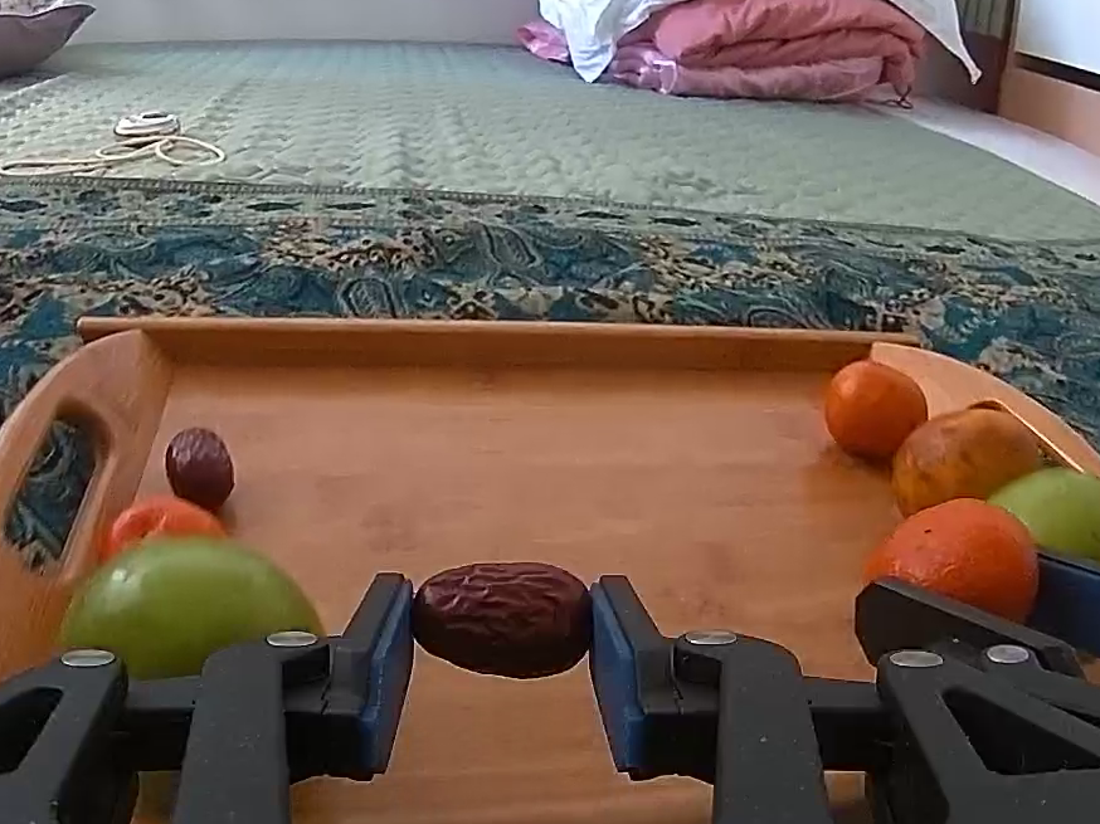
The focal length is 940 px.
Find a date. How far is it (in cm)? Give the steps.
Position in the image: (505, 618)
Edges: (502, 561), (502, 676)
Apparent size = 676 - 561 = 115 px
Real size ≈ 1.8 cm
Distance = focal length × real size / apparent size = 940 × 1.8 / 115 = 14.7 cm
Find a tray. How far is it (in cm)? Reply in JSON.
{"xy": [512, 458], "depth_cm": 32.7}
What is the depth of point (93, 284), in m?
0.451
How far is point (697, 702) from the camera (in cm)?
9.7
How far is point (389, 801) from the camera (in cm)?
19.0
